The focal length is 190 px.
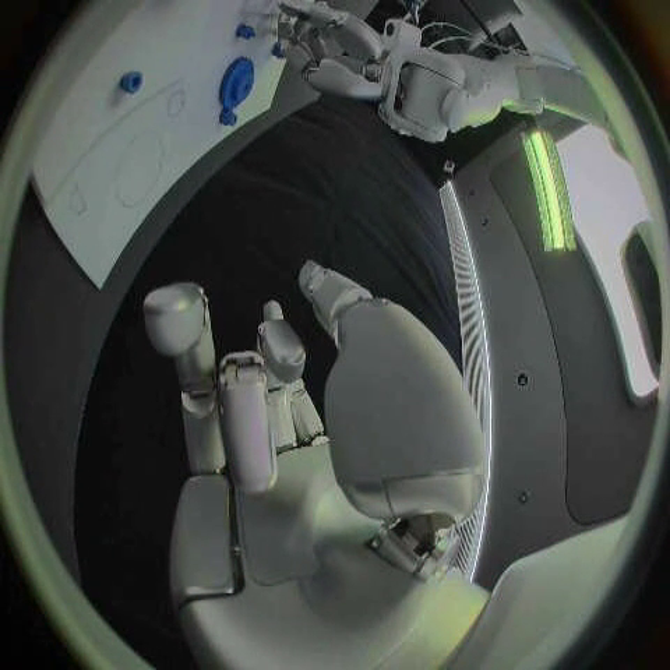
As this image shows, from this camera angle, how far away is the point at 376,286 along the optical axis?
90.4 cm
